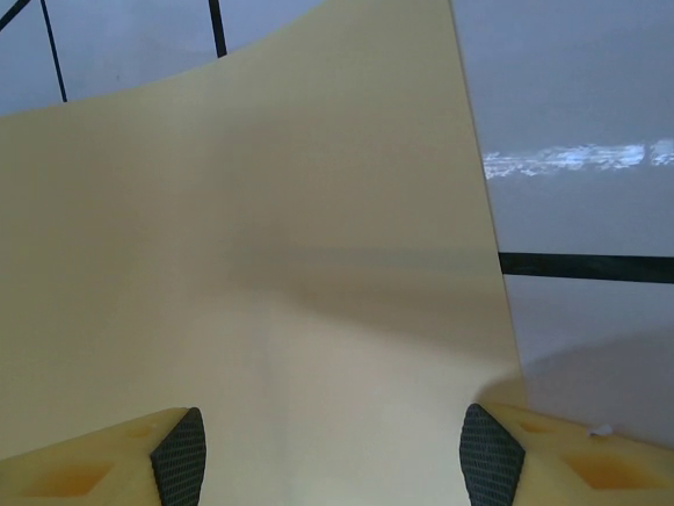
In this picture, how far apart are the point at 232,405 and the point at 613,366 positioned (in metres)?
0.113

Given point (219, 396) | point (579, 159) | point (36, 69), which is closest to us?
point (579, 159)

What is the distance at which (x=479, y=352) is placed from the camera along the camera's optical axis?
0.088m

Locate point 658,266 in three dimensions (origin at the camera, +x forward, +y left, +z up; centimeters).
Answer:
(6.7, -4.7, -0.2)

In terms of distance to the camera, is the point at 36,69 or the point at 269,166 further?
the point at 36,69

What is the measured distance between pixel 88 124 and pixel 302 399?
0.423 feet

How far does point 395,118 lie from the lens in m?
0.089

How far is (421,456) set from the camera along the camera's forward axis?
0.103 metres

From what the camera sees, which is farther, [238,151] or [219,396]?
[219,396]

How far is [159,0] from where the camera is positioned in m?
0.126

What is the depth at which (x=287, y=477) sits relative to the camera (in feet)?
0.455

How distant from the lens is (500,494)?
0.078m

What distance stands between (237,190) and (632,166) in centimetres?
8.9

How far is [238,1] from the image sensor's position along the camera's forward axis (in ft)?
0.351

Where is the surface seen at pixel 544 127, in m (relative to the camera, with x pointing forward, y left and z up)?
(0.072, -0.033, 0.020)

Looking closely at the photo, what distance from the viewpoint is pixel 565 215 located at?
0.241 feet

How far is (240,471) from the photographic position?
0.155 m

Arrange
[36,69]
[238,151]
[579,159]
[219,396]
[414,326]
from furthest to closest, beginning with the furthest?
1. [36,69]
2. [219,396]
3. [238,151]
4. [414,326]
5. [579,159]

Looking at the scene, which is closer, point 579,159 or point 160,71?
point 579,159

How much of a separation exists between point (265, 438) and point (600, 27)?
13.2cm

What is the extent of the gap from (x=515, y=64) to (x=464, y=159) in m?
0.017

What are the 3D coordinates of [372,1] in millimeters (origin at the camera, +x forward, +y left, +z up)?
(86, -7, 47)
